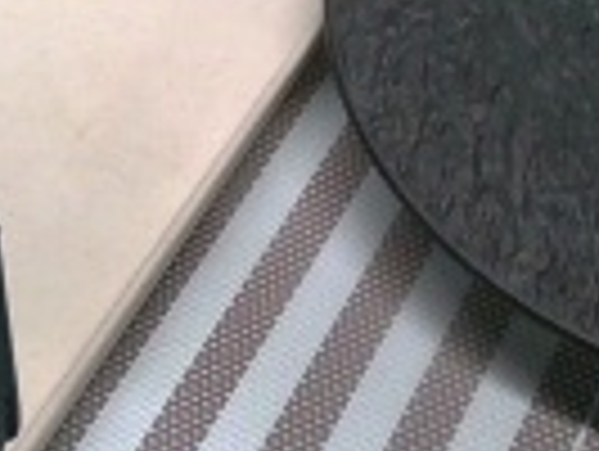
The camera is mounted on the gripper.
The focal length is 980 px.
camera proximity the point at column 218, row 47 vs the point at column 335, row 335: The point at column 335, row 335.
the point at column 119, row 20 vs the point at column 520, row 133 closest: The point at column 520, row 133.
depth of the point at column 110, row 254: 22.4 centimetres.
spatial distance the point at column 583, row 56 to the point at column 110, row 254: 11.9 centimetres.
